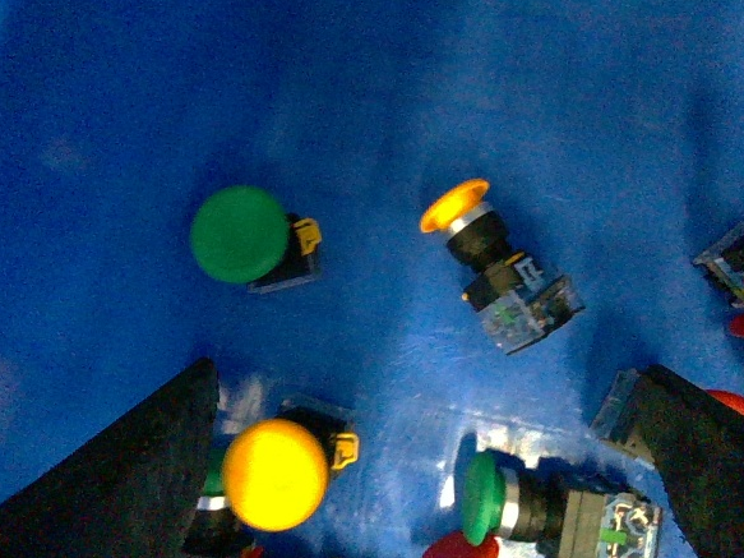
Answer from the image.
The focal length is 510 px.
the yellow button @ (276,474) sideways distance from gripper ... 4 cm to the left
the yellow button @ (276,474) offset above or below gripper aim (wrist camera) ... 8 cm down
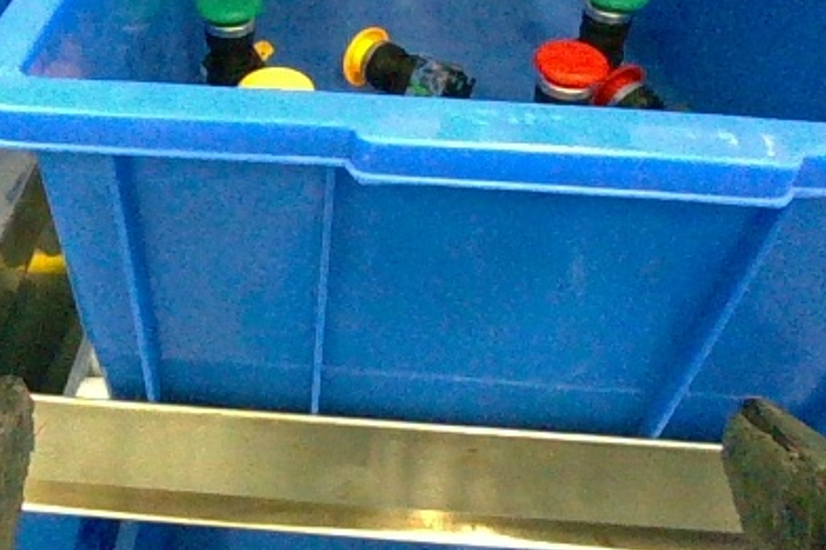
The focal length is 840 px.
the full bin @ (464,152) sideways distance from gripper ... 4 cm to the right
